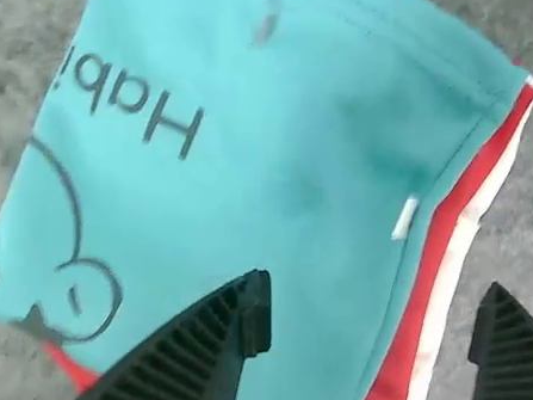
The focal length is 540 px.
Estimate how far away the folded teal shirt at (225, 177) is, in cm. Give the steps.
Actual span ~ 17.3 cm
Endpoints: (45, 94), (456, 285)
Span in the image = sqrt((456 - 45)**2 + (285 - 94)**2) = 453 px
Distance = focal length * actual span / span in the image = 540 * 17.3 / 453 = 20.6 cm
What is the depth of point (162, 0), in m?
0.188
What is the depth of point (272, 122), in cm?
19.0
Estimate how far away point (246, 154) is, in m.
0.191
